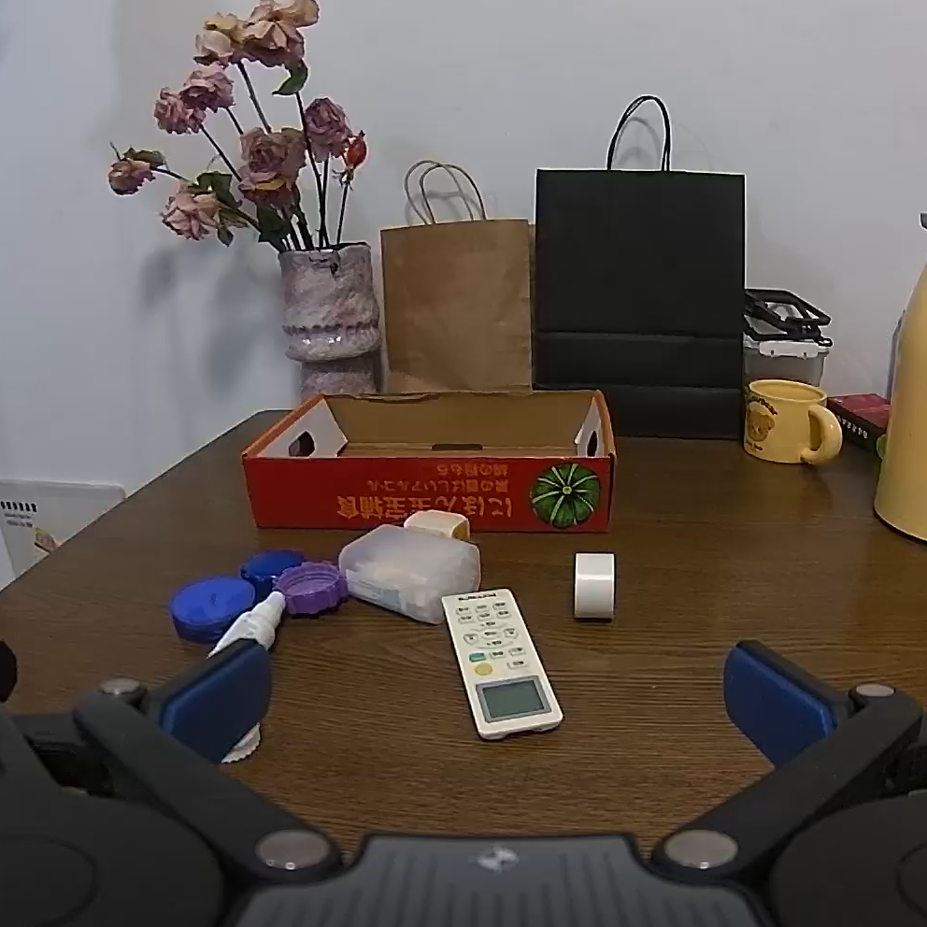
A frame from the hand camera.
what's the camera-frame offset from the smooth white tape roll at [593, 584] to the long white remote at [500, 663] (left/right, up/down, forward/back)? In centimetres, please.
left: 6, down: 4, back: 5
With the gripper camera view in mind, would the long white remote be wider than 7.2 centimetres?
no
